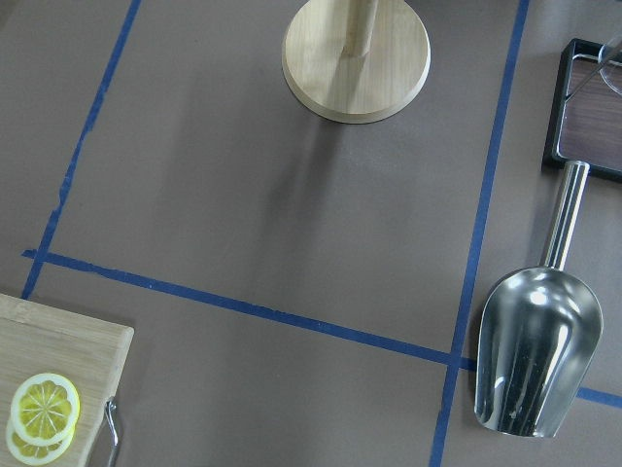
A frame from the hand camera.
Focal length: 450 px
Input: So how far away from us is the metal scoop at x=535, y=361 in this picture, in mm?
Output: Roughly 373 millimetres from the viewpoint.
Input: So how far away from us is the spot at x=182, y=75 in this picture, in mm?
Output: Roughly 466 millimetres from the viewpoint.
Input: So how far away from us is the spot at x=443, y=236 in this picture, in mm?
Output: Roughly 427 millimetres from the viewpoint.
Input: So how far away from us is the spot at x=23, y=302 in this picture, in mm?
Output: Roughly 410 millimetres from the viewpoint.
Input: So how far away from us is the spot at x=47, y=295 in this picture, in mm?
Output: Roughly 424 millimetres from the viewpoint.
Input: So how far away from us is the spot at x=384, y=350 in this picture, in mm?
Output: Roughly 408 millimetres from the viewpoint.
